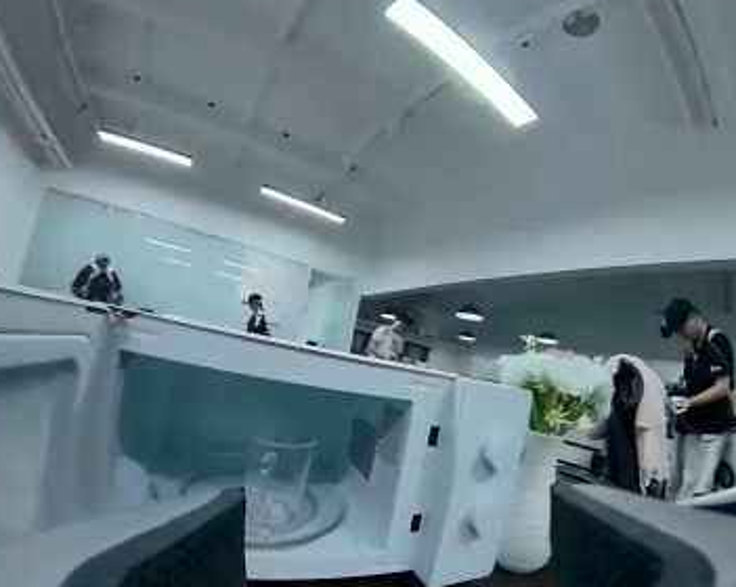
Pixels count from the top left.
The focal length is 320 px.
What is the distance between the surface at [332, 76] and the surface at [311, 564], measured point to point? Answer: 13.5 feet
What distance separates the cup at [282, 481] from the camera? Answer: 1.0 feet
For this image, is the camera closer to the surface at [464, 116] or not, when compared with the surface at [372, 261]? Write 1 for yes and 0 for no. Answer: 1
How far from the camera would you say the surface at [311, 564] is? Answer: 0.8 feet
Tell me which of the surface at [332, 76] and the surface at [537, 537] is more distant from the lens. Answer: the surface at [332, 76]
